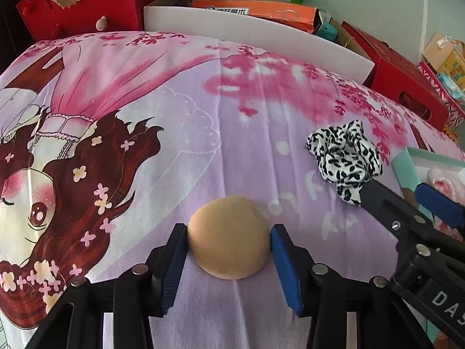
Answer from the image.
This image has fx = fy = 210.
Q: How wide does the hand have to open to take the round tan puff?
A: About 46 millimeters
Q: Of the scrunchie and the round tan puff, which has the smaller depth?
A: The round tan puff
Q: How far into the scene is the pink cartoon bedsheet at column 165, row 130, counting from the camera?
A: About 161 millimeters
